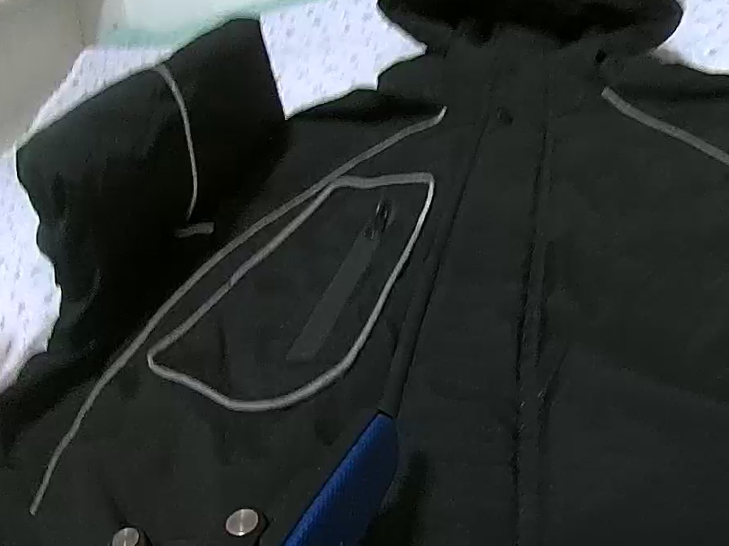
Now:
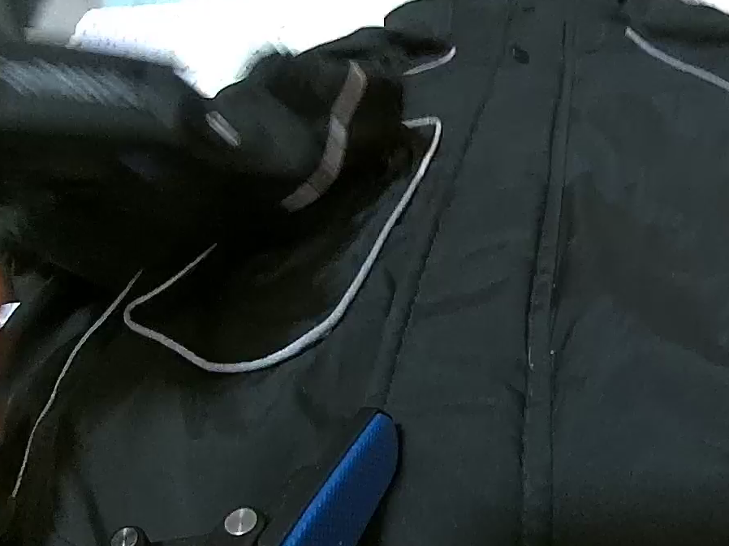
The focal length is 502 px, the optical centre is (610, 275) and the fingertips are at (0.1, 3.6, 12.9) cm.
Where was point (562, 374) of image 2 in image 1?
[550, 412]
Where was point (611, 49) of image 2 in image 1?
[589, 110]
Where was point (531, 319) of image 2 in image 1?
[521, 364]
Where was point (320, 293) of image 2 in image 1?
[329, 339]
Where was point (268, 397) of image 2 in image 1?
[284, 429]
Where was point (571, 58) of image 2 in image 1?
[553, 119]
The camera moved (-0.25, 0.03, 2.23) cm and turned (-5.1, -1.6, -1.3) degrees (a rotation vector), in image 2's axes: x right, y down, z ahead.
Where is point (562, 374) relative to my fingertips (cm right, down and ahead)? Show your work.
Match in image 1: (550, 412)
Lens distortion: too large to triangulate
Depth by eye ~ 12.9 cm
Right of the camera = (x - centre x) * depth / focal length = (562 - 610) * 12.9 / 502 = -1.2 cm
Down from the camera = (y - centre y) * depth / focal length = (374 - 275) * 12.9 / 502 = 2.5 cm
From the fingertips = (right, down, depth) - fingertips = (-1.2, 2.5, 12.9) - (0.1, 3.6, 12.9) = (-1.3, -1.1, 0.0) cm
Between the fingers? maybe
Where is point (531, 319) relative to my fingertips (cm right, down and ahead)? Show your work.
Match in image 1: (521, 364)
Lens distortion: small
Corrected for the turn = (521, 364) rotated by (5.1, 1.6, 1.3) degrees = (535, 316)
Disparity in x = 535 - 531 = 4 px, too small to triangulate
Depth by eye ~ 14.4 cm
Right of the camera = (x - centre x) * depth / focal length = (531 - 610) * 14.4 / 502 = -2.3 cm
Down from the camera = (y - centre y) * depth / focal length = (319 - 275) * 14.4 / 502 = 1.3 cm
From the fingertips = (right, down, depth) - fingertips = (-2.3, 1.3, 14.4) - (0.1, 3.6, 12.9) = (-2.4, -2.3, 1.5) cm
Between the fingers? no
